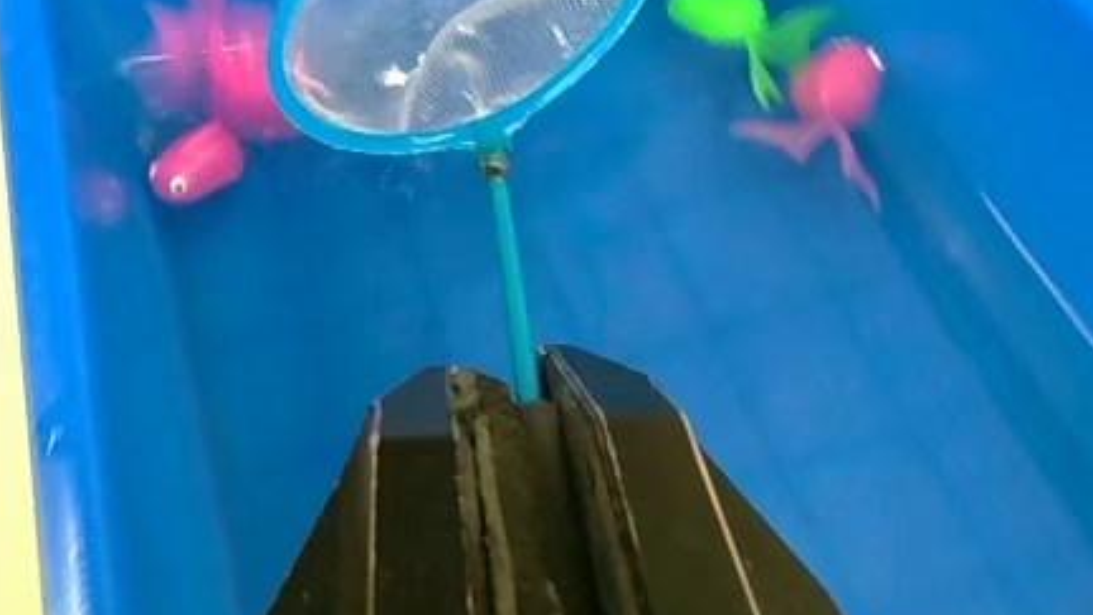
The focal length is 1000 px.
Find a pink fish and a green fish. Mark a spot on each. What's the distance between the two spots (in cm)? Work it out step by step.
Pink fish: at (836, 84), depth ≈ 21.3 cm
Green fish: at (724, 11), depth ≈ 22.9 cm
Offset across the image ≈ 2.8 cm
Depth offset = 22.9 - 21.3 = 1.6 cm
Total distance = √(offset across the image² + depth offset²) = √(2.8² + 1.6²) = 3.2 cm
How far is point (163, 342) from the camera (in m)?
0.19
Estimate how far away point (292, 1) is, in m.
0.18
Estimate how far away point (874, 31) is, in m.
0.21
